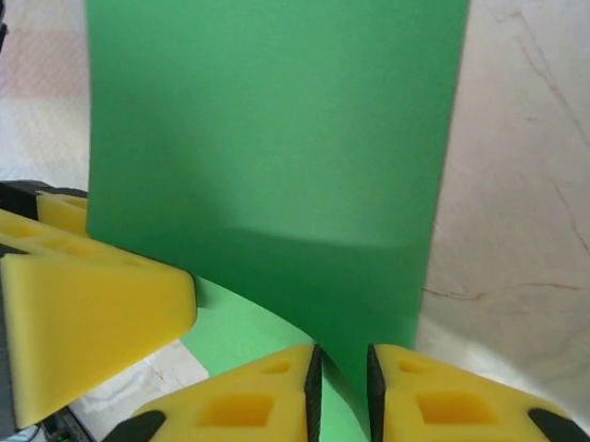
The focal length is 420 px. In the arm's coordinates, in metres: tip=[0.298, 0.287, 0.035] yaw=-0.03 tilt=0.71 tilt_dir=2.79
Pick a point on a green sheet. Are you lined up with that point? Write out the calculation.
Green sheet: pixel (272, 91)
Going straight down, the gripper lands at: (398, 323)
Error right in the picture ≈ -0.039 m
Error up in the picture ≈ 0.060 m
Picture right, in the arm's axes = (cos(yaw), sin(yaw)) = (cos(-0.03), sin(-0.03)) = (1.000, -0.030)
Picture up, in the arm's axes = (-sin(yaw), cos(yaw)) = (0.030, 1.000)
Move = error right × picture right + error up × picture up = -0.039 × (1.000, -0.030) + 0.060 × (0.030, 1.000) = (-0.037, 0.061) m
Target = tip + move = (0.298, 0.287) + (-0.037, 0.061) = (0.261, 0.348) m
Distance to move = √((-0.037)² + 0.061²) = 0.071 m
Lined up (within 0.02 m)? 0.071 ≥ 0.02, so no
